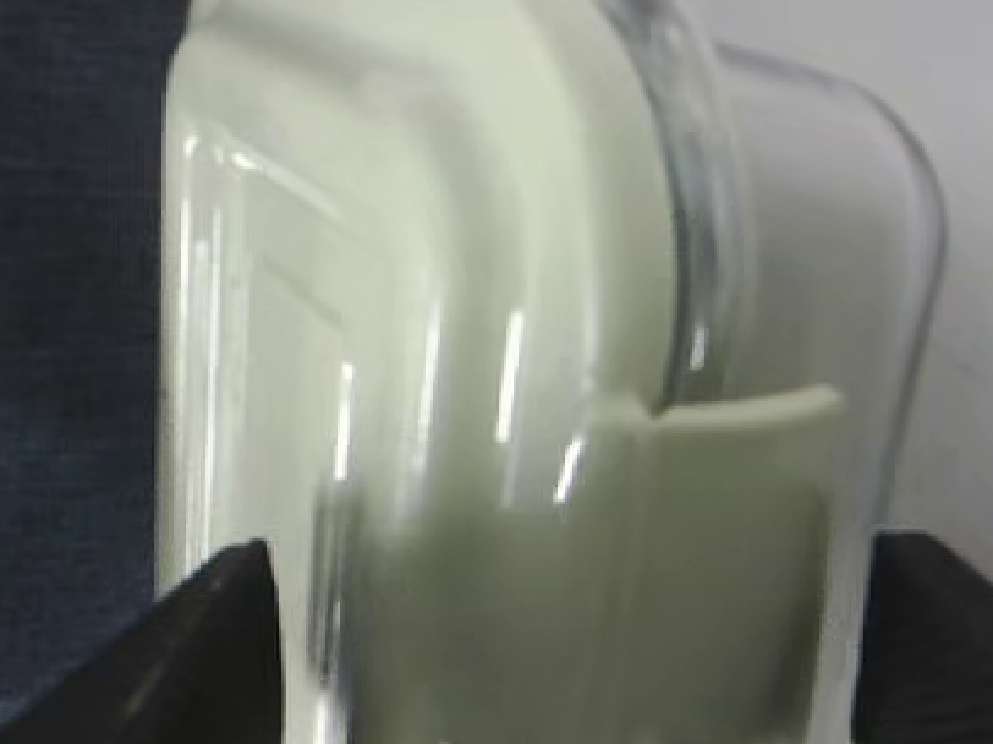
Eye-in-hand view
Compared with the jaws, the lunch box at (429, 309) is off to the left.
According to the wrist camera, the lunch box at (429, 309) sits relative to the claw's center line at 1.4 inches up.
